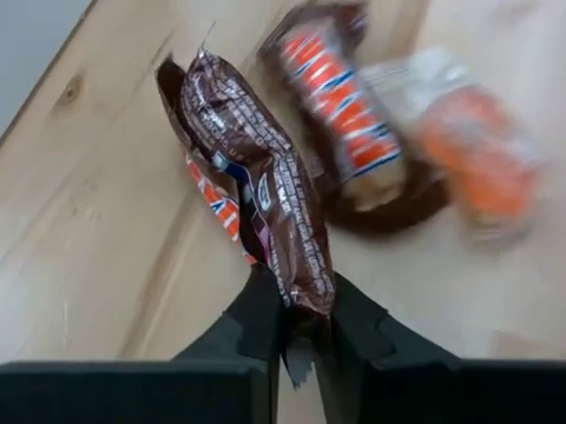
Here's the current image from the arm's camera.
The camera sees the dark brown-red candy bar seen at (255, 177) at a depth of 10 cm.
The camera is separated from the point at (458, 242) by 12 cm.
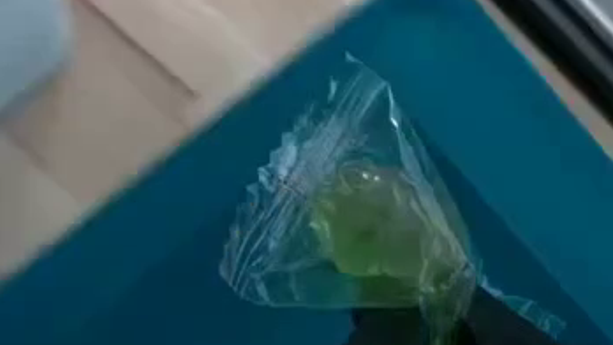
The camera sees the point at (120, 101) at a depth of 22 cm.
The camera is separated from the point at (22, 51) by 19 cm.
